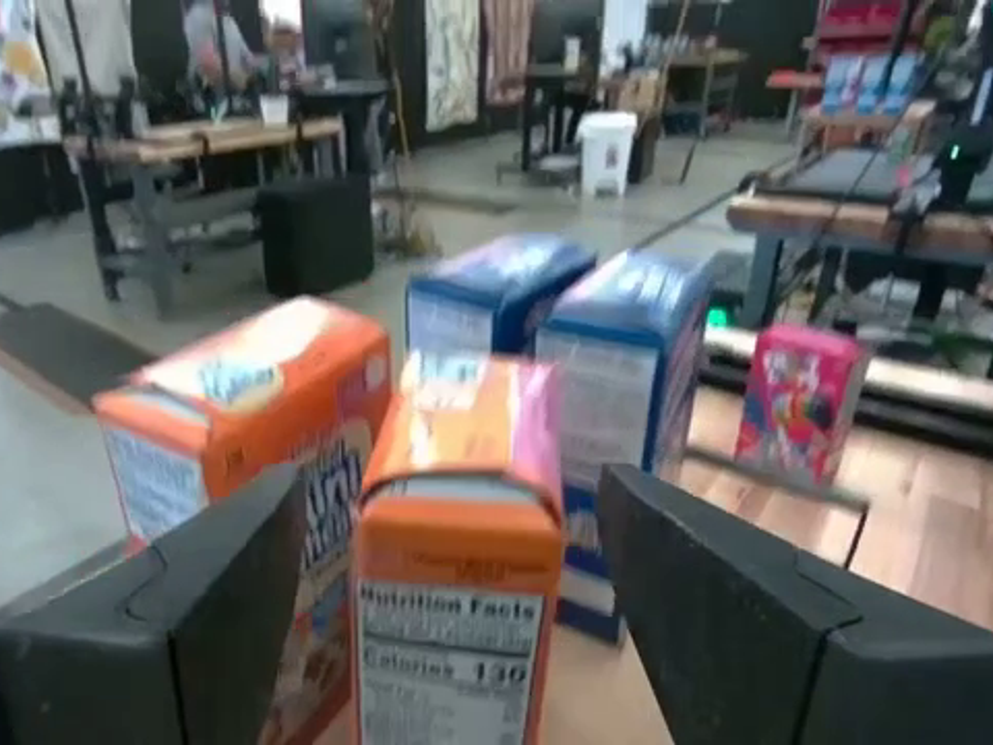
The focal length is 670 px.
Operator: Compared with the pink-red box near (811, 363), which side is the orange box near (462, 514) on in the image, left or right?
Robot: left
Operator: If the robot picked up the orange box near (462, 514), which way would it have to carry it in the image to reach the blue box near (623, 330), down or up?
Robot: up
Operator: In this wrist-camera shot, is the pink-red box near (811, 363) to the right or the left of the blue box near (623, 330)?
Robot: right
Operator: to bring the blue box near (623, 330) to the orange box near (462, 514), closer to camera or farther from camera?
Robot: closer
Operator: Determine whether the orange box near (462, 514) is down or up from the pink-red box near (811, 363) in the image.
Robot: down
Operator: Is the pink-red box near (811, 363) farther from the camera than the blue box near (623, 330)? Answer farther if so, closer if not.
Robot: farther
